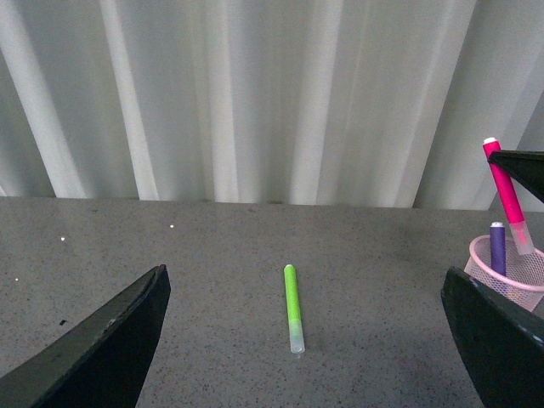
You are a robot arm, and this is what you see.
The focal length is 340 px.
### Should the end effector go left or right so it's aligned with the purple pen at pixel (497, 238)?
Right

### 7 inches forward along the gripper axis — would that still leave it short of the purple pen at pixel (497, 238)?
Yes

### Tool tip moves 20 inches along its heading. Still short of the lime-green marker afterwards?
No

### left or right of the gripper, the pink pen at pixel (505, 187)?
Right

### Would the hand remain short of the pink pen at pixel (505, 187) following a 5 inches forward move along its axis?
Yes

